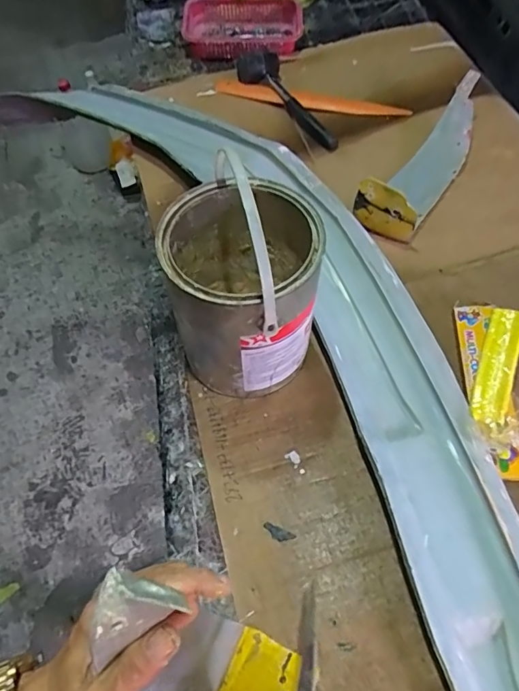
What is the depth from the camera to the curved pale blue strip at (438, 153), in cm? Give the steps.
Edges: (479, 72), (366, 229)
Physical size parallel to the image plane ≈ 30.1 cm
Size in pixels = √((479 − 366)² + (229 − 72)²) = 193 px
Focal length ≈ 480 px
Distance from the camera = focal length × physical size / size in pixels = 480 × 30.1 / 193 = 74.9 cm
